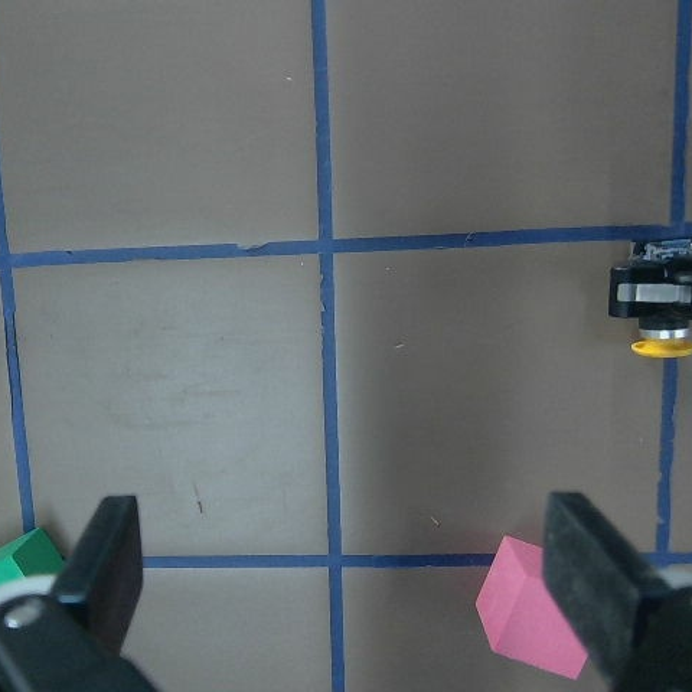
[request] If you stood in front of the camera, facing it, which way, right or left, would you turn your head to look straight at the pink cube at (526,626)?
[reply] left
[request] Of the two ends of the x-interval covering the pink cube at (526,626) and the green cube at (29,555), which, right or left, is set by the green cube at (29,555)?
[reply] left
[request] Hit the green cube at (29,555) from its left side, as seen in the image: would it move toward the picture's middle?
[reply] yes
